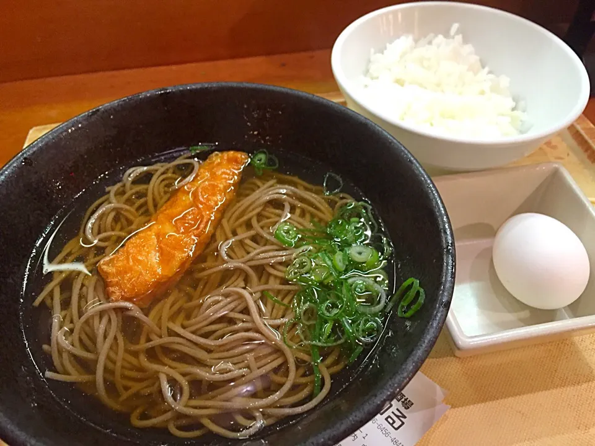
Measured from the camera, the white egg is 0.304m away.
Side to side, the width of the white egg is about 0.041m.
The estimated depth of the fried tofu slice from the camera is 0.310m.
The fried tofu slice measures 0.028m across.
The straight-line distance between the fried tofu slice @ column 173, row 233 and the white egg @ column 540, row 261 is 0.171m.
